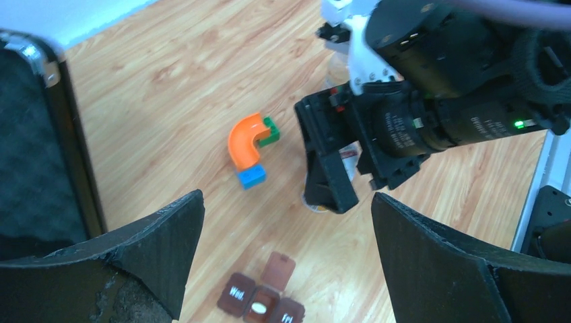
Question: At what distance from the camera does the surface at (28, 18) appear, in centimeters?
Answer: 42.4 cm.

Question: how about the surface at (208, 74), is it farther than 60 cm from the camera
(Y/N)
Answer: N.

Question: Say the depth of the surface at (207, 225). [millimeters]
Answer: 352 mm.

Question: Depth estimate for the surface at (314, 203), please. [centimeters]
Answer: 29.8 cm.

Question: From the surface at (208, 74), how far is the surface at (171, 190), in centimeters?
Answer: 20.6 cm.

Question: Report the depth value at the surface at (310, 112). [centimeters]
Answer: 23.0 cm.

